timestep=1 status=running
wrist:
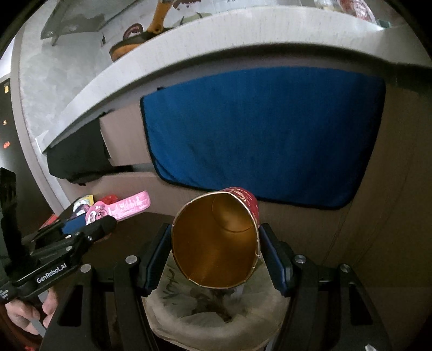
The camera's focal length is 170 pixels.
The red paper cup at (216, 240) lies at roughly 13.8 cm from the camera.
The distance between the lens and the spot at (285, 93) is 17.0 cm.
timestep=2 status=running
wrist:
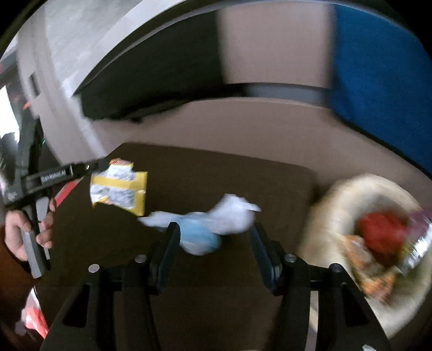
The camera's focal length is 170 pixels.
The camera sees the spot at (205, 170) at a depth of 31.2 cm.
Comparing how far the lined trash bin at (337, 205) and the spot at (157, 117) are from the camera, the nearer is the lined trash bin at (337, 205).
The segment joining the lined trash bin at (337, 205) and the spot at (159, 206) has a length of 26.7 cm.
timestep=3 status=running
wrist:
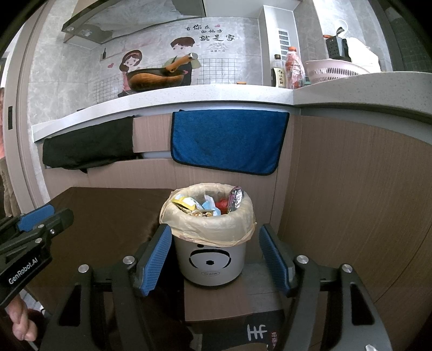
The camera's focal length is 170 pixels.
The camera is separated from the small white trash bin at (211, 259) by 41.3 cm.
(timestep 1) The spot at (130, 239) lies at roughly 33.9 cm from the camera.
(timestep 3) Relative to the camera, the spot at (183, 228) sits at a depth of 37.7 cm.
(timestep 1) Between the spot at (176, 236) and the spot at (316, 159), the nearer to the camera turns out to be the spot at (176, 236).
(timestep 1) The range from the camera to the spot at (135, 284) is 5.9 cm.
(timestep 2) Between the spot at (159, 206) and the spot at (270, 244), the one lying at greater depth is the spot at (159, 206).
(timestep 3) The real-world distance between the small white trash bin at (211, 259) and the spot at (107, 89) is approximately 134.9 cm.
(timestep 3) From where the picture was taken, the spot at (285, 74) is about 65.1 cm away.
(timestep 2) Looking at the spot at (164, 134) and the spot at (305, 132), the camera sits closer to the spot at (305, 132).
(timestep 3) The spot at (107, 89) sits 93.1 cm from the camera.
